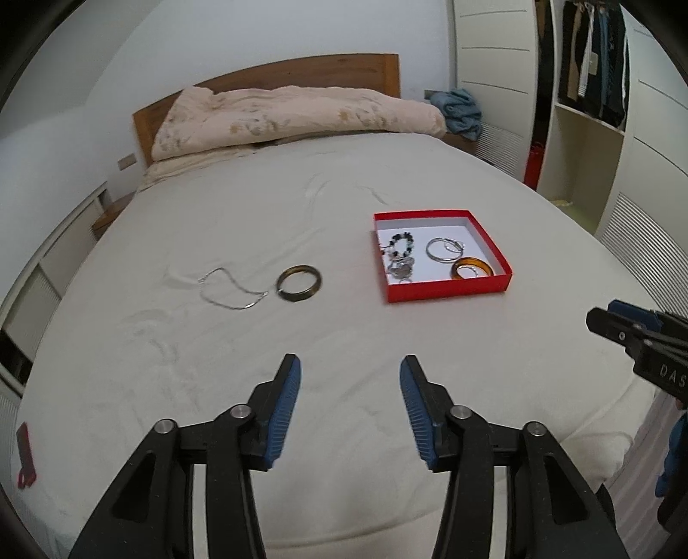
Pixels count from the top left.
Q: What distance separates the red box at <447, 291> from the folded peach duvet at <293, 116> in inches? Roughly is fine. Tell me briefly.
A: Best guess: 46 inches.
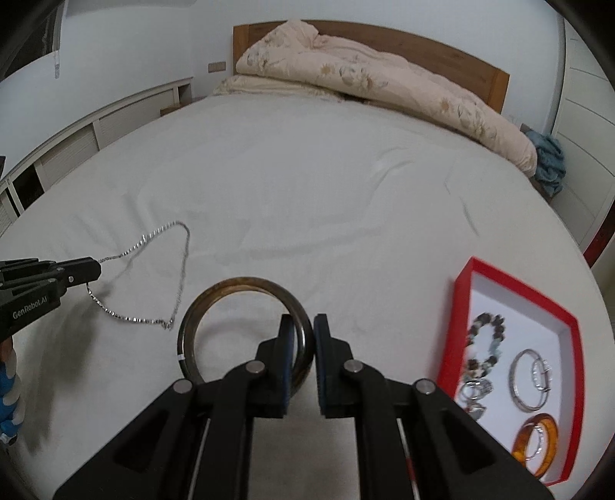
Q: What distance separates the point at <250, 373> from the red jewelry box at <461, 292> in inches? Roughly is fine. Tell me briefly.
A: Best guess: 8 inches.
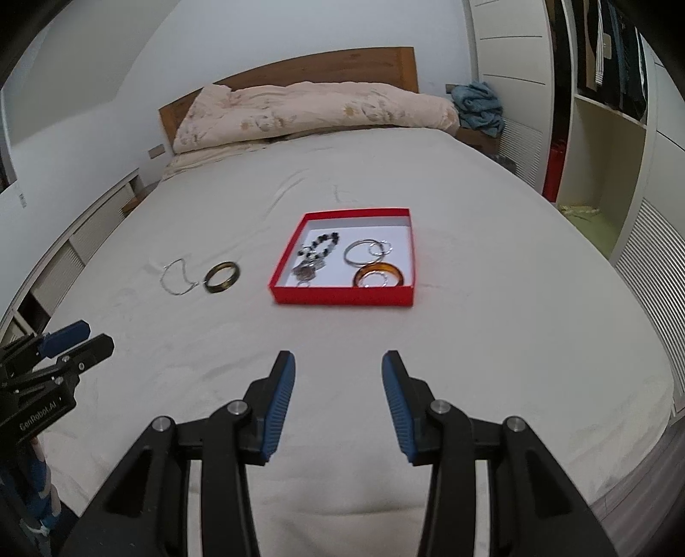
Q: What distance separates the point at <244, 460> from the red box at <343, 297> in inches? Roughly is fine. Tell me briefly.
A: Best guess: 11 inches.
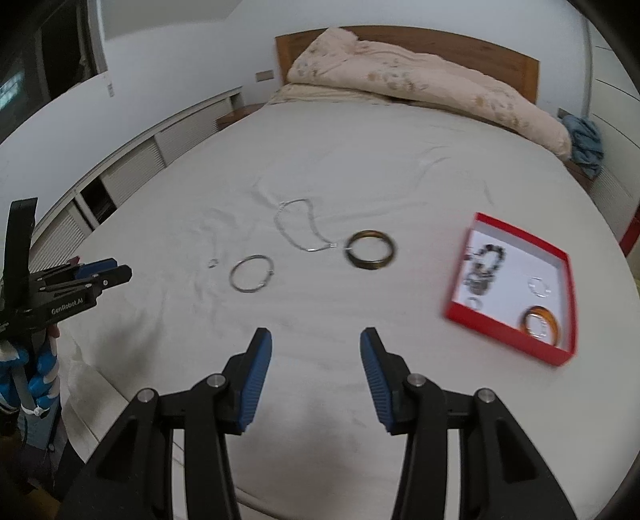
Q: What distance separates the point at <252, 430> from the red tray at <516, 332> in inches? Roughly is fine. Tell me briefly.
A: Best guess: 12 inches.
